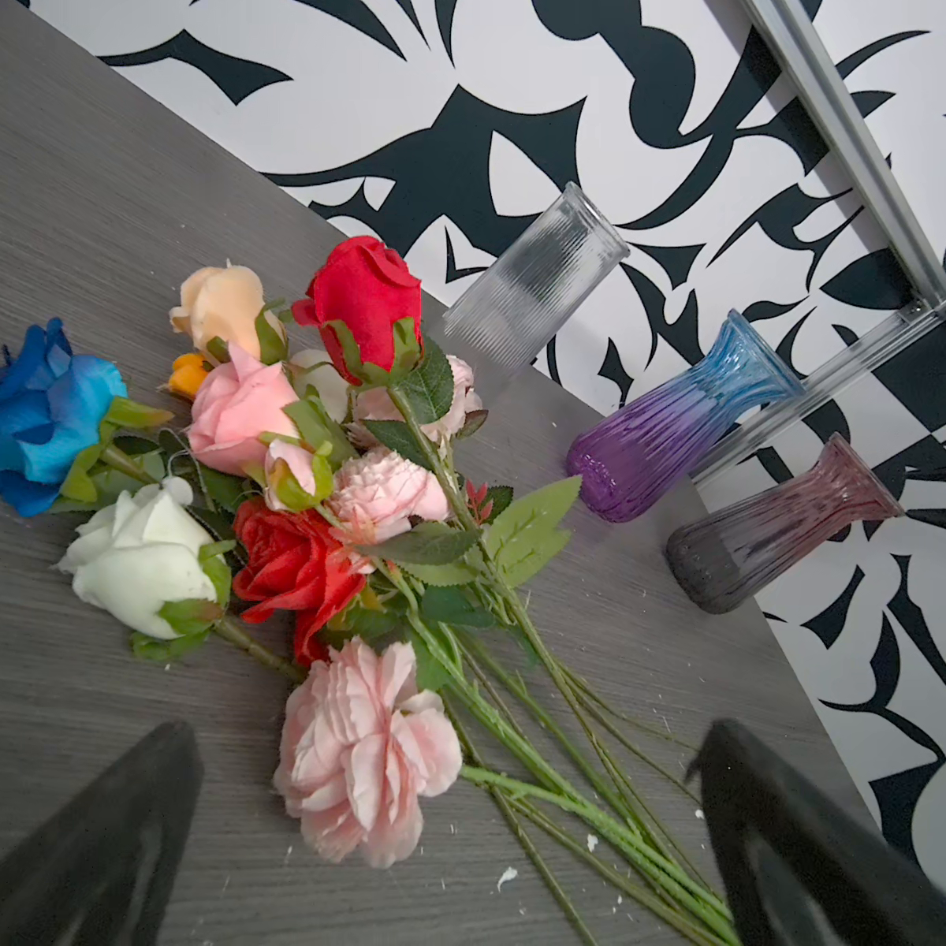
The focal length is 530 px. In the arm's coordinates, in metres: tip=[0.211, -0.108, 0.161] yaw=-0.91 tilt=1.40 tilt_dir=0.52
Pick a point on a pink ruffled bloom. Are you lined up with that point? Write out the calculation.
Pink ruffled bloom: pixel (367, 734)
Spot straight below the gripper: (135, 937)
Error right in the picture ≈ 0.048 m
Error up in the picture ≈ 0.054 m
Picture right, in the arm's axes = (cos(yaw), sin(yaw)) = (cos(-0.91), sin(-0.91)) = (0.614, -0.790)
Picture up, in the arm's axes = (-sin(yaw), cos(yaw)) = (0.790, 0.614)
Move = error right × picture right + error up × picture up = 0.048 × (0.614, -0.790) + 0.054 × (0.790, 0.614) = (0.072, -0.005) m
Goal = tip + move = (0.211, -0.108) + (0.072, -0.005) = (0.283, -0.113) m
Length of the move = √(0.072² + (-0.005)²) = 0.072 m
Lined up (within 0.02 m)? 0.072 ≥ 0.02, so no
